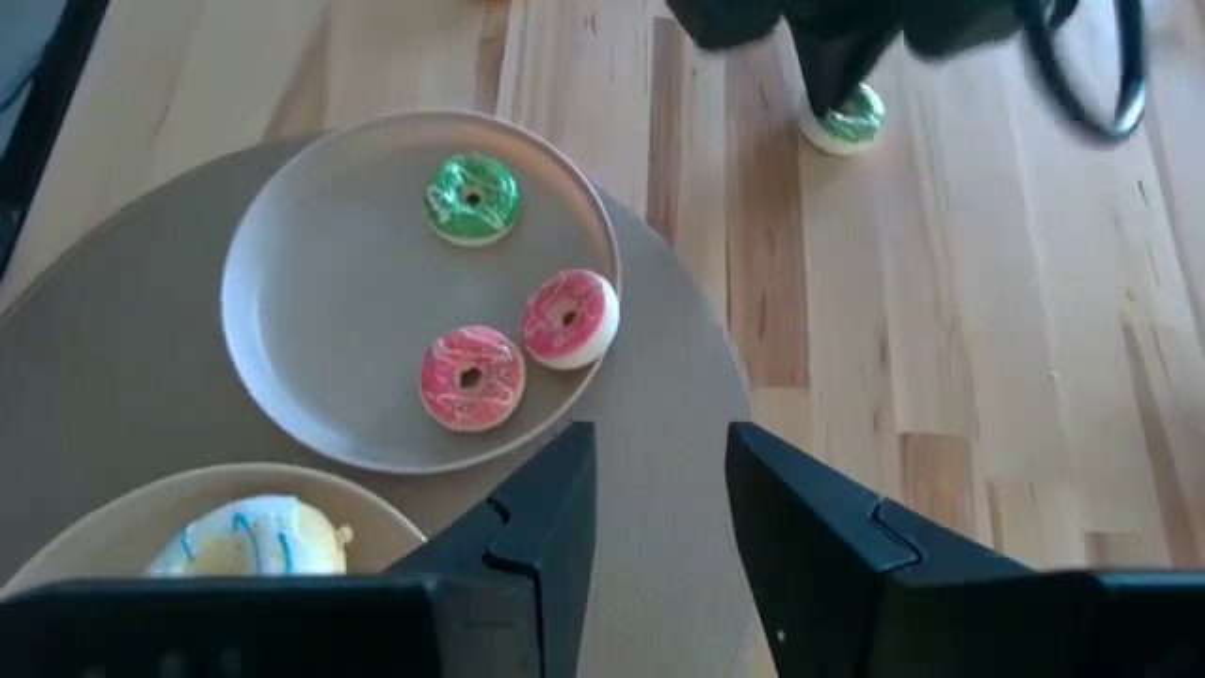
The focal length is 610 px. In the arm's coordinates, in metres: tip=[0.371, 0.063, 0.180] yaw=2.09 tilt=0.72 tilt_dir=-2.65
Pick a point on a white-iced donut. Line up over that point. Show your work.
White-iced donut: pixel (266, 535)
Where the gripper would land: (623, 523)
Offset right in the image ~ -0.134 m
Offset up in the image ~ -0.010 m
Image right, in the arm's axes = (cos(yaw), sin(yaw)) = (cos(2.09), sin(2.09)) = (-0.496, 0.868)
Image up, in the arm's axes = (-sin(yaw), cos(yaw)) = (-0.868, -0.496)
Move = offset right * image right + offset up * image up = -0.134 * (-0.496, 0.868) + (-0.010) * (-0.868, -0.496) = (0.075, -0.111) m
New position = tip + move = (0.371, 0.063) + (0.075, -0.111) = (0.446, -0.048) m
Length of the move = sqrt(0.075**2 + (-0.111)**2) = 0.134 m
Lined up before the move (within 0.02 m)? 0.134 >= 0.02, so no
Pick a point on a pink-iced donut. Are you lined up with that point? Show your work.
Pink-iced donut: pixel (475, 373)
Where the gripper would land: (623, 523)
Offset right in the image ~ -0.069 m
Offset up in the image ~ 0.066 m
Image right, in the arm's axes = (cos(yaw), sin(yaw)) = (cos(2.09), sin(2.09)) = (-0.496, 0.868)
Image up, in the arm's axes = (-sin(yaw), cos(yaw)) = (-0.868, -0.496)
Move = offset right * image right + offset up * image up = -0.069 * (-0.496, 0.868) + 0.066 * (-0.868, -0.496) = (-0.023, -0.093) m
New position = tip + move = (0.371, 0.063) + (-0.023, -0.093) = (0.348, -0.030) m
Length of the move = sqrt((-0.023)**2 + (-0.093)**2) = 0.096 m
Lined up (within 0.02 m)? 0.096 >= 0.02, so no
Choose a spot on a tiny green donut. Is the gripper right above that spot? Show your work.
Tiny green donut: pixel (475, 200)
Where the gripper would land: (623, 523)
Offset right in the image ~ -0.076 m
Offset up in the image ~ 0.159 m
Image right, in the arm's axes = (cos(yaw), sin(yaw)) = (cos(2.09), sin(2.09)) = (-0.496, 0.868)
Image up, in the arm's axes = (-sin(yaw), cos(yaw)) = (-0.868, -0.496)
Move = offset right * image right + offset up * image up = -0.076 * (-0.496, 0.868) + 0.159 * (-0.868, -0.496) = (-0.100, -0.145) m
New position = tip + move = (0.371, 0.063) + (-0.100, -0.145) = (0.271, -0.082) m
Length of the move = sqrt((-0.100)**2 + (-0.145)**2) = 0.176 m
Lined up (within 0.02 m)? 0.176 >= 0.02, so no
